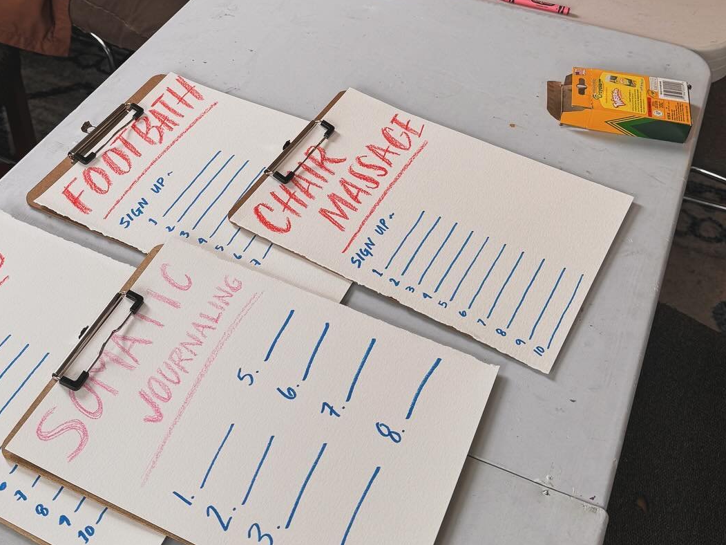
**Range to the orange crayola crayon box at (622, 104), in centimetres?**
Close to 143.9 cm.

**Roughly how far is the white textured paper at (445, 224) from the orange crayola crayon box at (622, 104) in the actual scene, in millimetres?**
roughly 235 mm

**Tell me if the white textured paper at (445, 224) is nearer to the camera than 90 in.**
Yes.

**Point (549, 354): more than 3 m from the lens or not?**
No.

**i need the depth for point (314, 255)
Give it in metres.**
About 1.319 m from the camera.

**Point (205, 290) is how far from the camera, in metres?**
I'd estimate 1.280 m.

